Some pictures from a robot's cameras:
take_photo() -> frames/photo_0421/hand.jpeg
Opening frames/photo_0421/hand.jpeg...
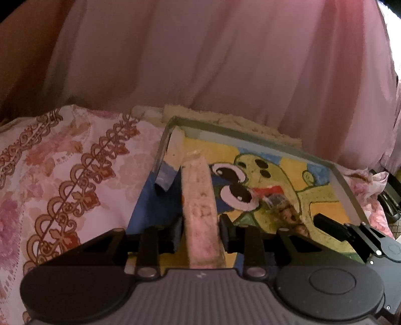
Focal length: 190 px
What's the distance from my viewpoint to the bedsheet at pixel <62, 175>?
15.9 centimeters
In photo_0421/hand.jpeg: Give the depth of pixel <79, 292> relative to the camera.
4.2 centimeters
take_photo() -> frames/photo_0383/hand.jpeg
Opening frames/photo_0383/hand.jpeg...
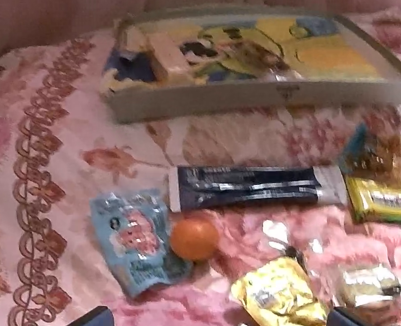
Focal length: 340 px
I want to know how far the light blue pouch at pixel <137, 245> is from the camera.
24.3 centimeters
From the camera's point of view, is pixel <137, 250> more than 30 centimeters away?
No
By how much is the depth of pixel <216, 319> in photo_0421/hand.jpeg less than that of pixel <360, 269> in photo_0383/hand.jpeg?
18.5 centimeters
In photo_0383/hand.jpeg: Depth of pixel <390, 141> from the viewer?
33.2 centimeters
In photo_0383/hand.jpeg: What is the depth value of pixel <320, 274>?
23.6 centimeters
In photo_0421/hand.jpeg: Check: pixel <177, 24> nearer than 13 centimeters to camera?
No
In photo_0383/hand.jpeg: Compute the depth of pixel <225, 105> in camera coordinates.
32.0 centimeters
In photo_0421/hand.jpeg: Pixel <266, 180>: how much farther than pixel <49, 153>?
10.1 centimeters
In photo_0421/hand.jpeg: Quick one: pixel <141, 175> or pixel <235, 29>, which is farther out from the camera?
Pixel <235, 29>
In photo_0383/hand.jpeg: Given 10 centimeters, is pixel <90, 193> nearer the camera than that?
No
